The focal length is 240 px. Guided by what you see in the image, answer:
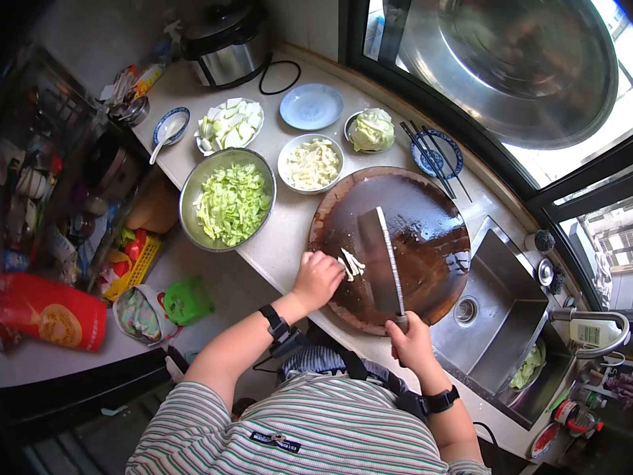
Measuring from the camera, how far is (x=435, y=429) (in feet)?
0.910

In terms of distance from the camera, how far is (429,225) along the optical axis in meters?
0.514

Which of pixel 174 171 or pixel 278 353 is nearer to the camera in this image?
pixel 278 353

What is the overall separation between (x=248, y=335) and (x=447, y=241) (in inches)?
18.25

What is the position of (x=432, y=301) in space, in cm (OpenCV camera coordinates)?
(25.9, 14.2, 48.7)

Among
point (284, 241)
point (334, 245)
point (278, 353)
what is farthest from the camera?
point (284, 241)

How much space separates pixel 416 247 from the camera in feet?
1.672

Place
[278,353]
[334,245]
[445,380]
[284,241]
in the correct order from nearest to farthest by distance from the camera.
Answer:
[445,380]
[278,353]
[334,245]
[284,241]

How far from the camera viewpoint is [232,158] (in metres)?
0.577

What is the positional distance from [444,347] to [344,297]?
17.72 inches

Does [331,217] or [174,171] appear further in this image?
[174,171]

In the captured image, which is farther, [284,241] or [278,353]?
[284,241]

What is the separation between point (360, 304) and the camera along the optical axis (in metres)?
0.492

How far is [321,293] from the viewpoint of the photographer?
42.9 centimetres

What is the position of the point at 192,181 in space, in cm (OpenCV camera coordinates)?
(-31.2, -14.0, 54.3)

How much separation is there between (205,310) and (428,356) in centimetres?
130.7

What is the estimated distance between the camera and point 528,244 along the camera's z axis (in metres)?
0.516

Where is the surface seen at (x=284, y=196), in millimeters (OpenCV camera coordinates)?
(-80, -102, 601)

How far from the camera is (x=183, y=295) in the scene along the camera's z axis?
46.03 inches

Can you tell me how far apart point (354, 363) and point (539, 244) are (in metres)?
0.578

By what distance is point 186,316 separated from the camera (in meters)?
1.140

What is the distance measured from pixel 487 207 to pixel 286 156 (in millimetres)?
560

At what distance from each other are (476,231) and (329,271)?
0.424 meters
